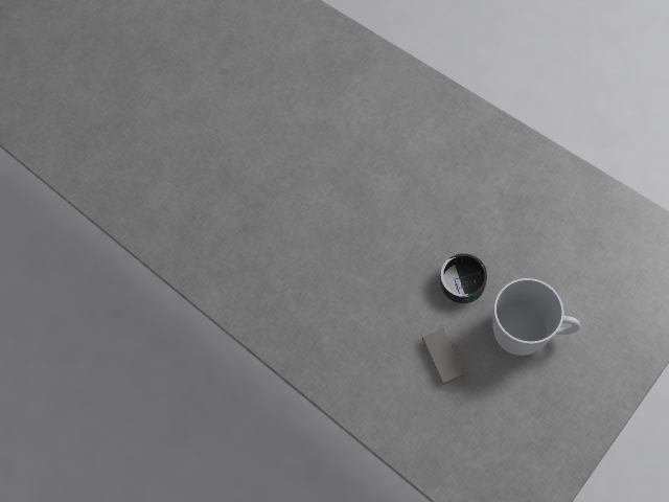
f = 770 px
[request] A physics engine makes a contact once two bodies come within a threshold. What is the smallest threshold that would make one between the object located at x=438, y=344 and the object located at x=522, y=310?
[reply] 6.2 cm
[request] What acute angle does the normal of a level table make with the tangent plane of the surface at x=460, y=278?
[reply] 90 deg
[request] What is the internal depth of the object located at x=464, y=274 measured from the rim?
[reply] 3.0 cm
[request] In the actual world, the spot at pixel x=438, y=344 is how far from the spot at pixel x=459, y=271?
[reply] 12.1 cm
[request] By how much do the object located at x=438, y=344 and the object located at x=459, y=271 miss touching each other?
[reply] 4.8 cm
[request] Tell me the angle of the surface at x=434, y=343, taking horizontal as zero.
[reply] 0 deg
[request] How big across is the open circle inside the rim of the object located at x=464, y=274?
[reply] 5.9 cm
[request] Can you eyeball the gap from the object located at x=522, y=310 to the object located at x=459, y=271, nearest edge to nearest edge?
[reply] 3.3 cm
